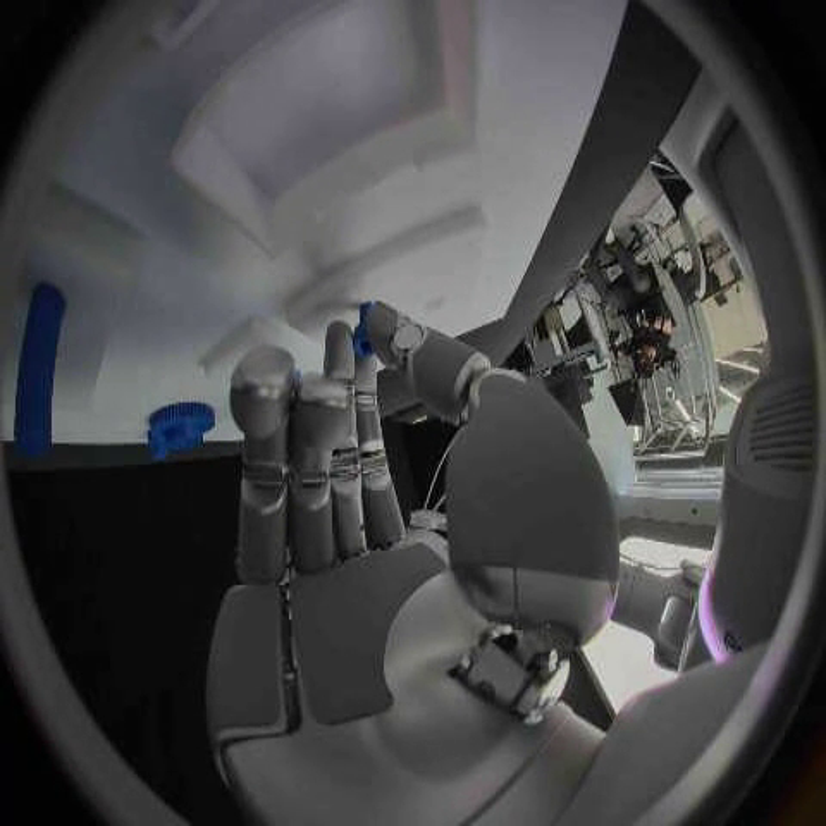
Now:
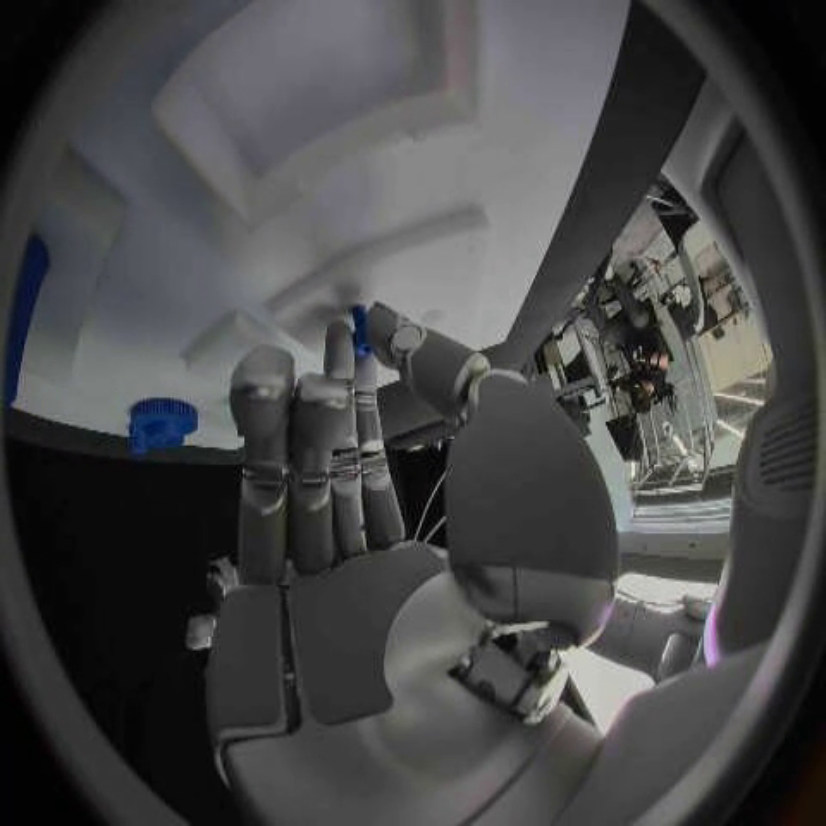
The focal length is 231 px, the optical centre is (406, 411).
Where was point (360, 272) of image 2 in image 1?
[365, 273]
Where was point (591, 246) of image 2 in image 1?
[586, 228]
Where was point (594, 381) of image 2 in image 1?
[596, 346]
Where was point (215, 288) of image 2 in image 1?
[229, 301]
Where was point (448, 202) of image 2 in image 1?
[447, 204]
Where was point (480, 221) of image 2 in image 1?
[478, 218]
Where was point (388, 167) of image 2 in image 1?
[390, 180]
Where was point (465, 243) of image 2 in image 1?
[464, 239]
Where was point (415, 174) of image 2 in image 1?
[416, 183]
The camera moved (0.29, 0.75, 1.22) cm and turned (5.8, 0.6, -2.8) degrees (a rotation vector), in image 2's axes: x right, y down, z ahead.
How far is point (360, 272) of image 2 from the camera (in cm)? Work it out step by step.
Match in image 1: (365, 273)
Lens distortion: too large to triangulate
Estimated depth: about 10.1 cm
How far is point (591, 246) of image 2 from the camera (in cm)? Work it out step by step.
Match in image 1: (586, 228)
Lens distortion: too large to triangulate
Estimated depth: about 12.9 cm
